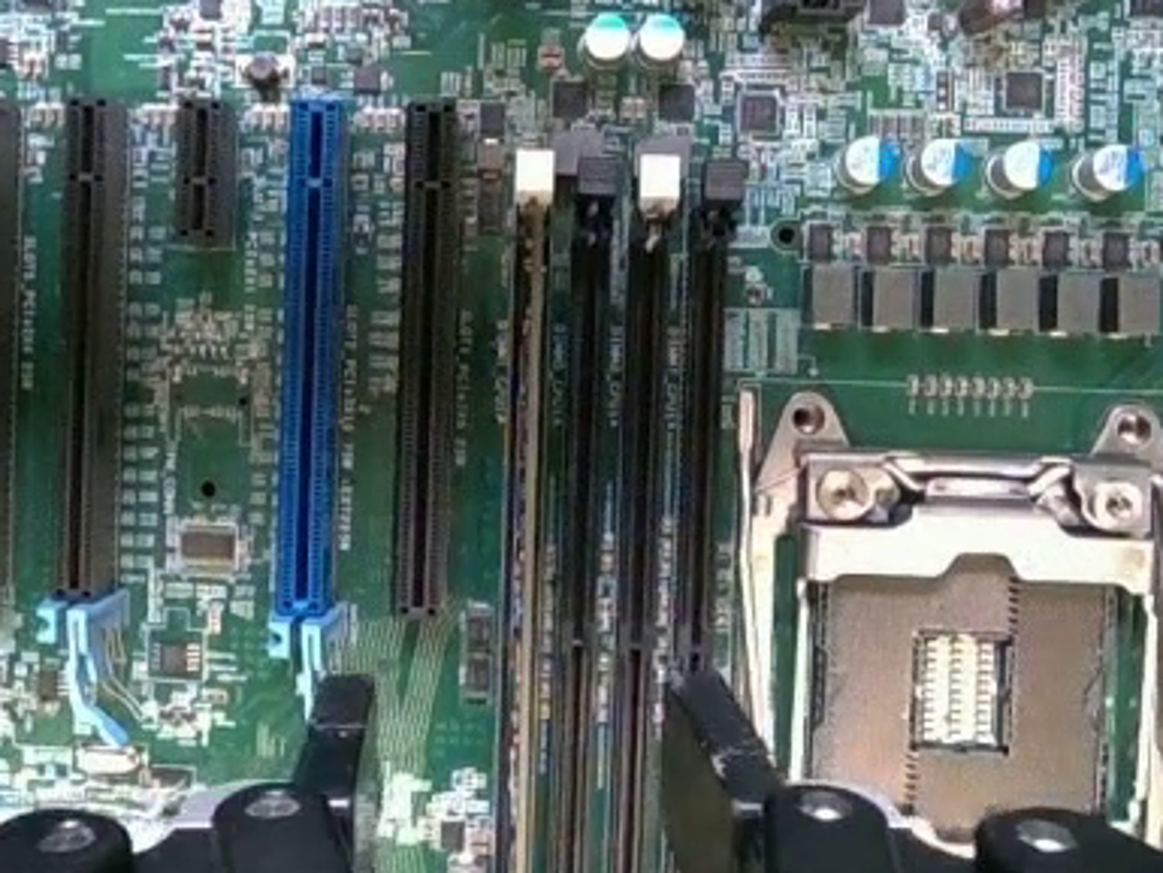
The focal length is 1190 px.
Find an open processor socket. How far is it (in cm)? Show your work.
Position in the image: (965, 675)
Opposite edges: (974, 829), (988, 458)
Apparent size = √((988 − 974)² + (829 − 458)²) = 371 px
True size ≈ 6.4 cm
Distance from the camera = focal length × true size / apparent size = 1190 × 6.4 / 371 = 20.5 cm
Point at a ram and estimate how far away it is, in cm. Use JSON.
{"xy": [527, 539], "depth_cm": 21.0}
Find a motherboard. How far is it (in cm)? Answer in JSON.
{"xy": [188, 418], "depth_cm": 21.7}
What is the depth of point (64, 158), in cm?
21.7
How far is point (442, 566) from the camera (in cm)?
21.0
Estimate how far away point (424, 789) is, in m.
0.21
